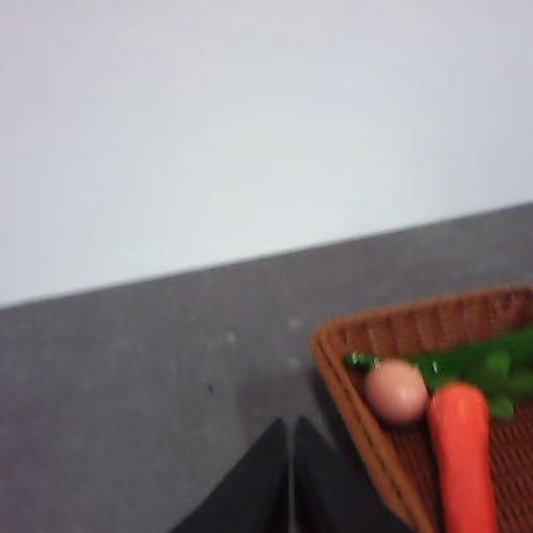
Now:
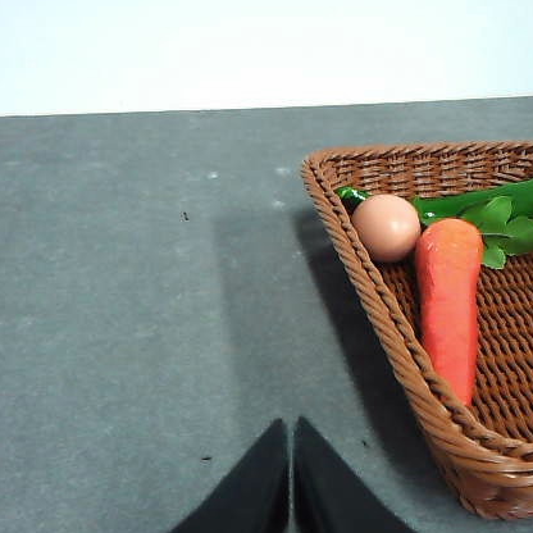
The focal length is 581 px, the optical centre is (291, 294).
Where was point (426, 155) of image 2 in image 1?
[423, 313]
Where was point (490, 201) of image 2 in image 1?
[489, 356]
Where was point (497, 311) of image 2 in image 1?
[513, 468]
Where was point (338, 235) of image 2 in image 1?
[352, 421]
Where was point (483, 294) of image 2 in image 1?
[497, 448]
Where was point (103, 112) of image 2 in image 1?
[124, 281]
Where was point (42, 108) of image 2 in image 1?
[70, 286]
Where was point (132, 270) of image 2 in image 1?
[167, 459]
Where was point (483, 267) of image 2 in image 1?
[494, 416]
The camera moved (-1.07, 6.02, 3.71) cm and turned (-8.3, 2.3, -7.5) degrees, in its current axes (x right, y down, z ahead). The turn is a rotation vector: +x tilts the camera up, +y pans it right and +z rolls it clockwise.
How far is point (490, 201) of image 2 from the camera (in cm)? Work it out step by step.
Match in image 1: (489, 356)
Lens distortion: small
Without the rotation = (489, 356) rotated by (8.3, -2.3, 7.5) degrees = (458, 295)
Disparity in y = 295 - 201 = 94 px
Pixels from centre = 295 - 294 = 1 px
Depth = (focal length · move down - pixels from centre · move ahead) / disparity = (581 · 6.02 - 1 · 3.71) / 94 = (3497.62 - 3.71) / 94 = 3493.91 / 94 = 37.2 cm
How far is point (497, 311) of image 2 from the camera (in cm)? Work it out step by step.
Match in image 1: (513, 468)
Lens distortion: small
Without the rotation = (513, 468) rotated by (8.3, -2.3, 7.5) degrees = (462, 402)
Disparity in y = 402 - 311 = 91 px
Pixels from centre = 402 - 294 = 108 px
Depth = (focal length · move down - pixels from centre · move ahead) / disparity = (581 · 6.02 - 108 · 3.71) / 91 = (3497.62 - 400.68) / 91 = 3096.94 / 91 = 34.0 cm
